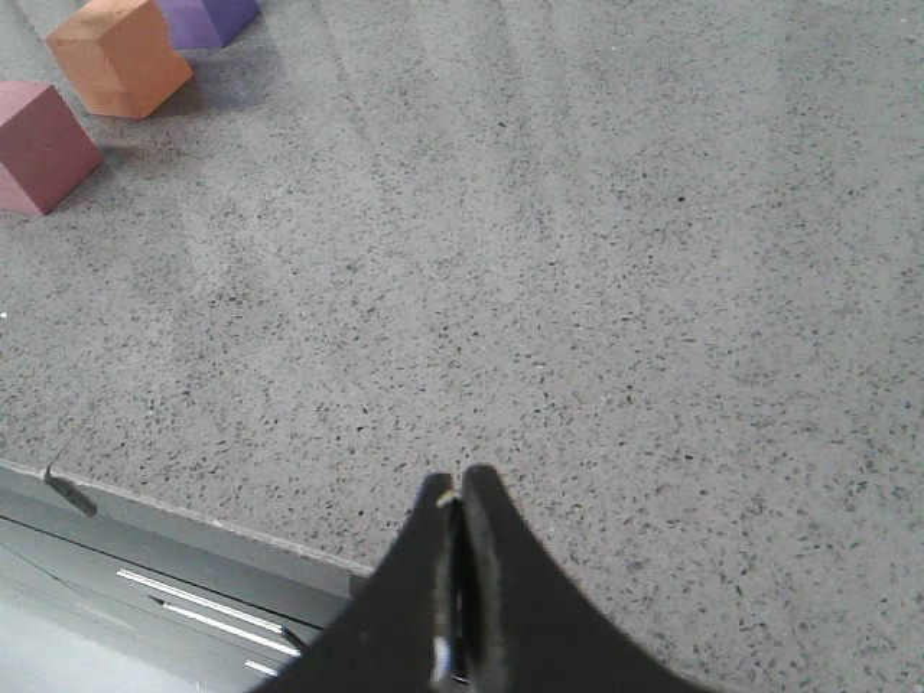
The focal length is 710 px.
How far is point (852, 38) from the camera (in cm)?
40.9
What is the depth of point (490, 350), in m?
0.313
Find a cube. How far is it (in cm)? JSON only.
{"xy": [49, 152], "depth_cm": 46.0}
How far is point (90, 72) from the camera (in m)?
0.511
